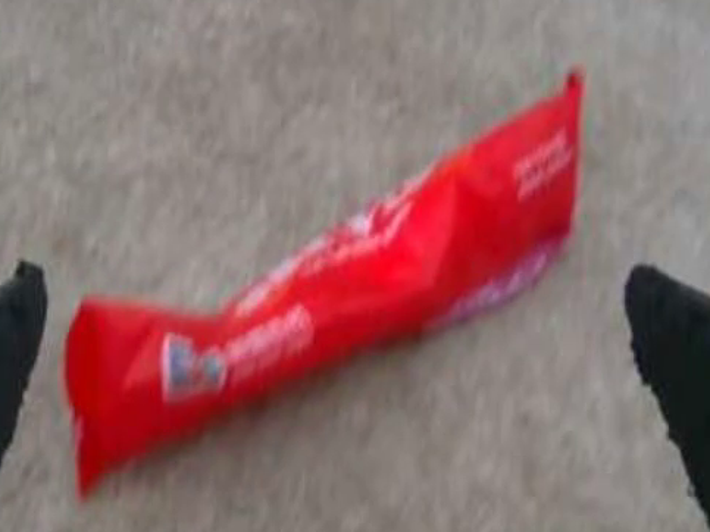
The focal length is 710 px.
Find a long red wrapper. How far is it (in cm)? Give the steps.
Position in the image: (469, 232)
Opposite edges: (71, 403), (576, 169)
Apparent span = sqrt((576 - 71)**2 + (403 - 169)**2) = 557 px
Real span ~ 21.0 cm
Distance = focal length * real span / apparent span = 710 * 21.0 / 557 = 26.8 cm
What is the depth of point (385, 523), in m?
0.236
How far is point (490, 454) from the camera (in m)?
0.254
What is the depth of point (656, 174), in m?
0.347
